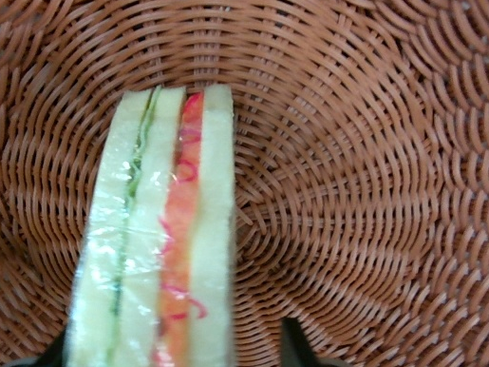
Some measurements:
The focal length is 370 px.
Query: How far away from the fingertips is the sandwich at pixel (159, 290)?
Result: 5.5 cm.
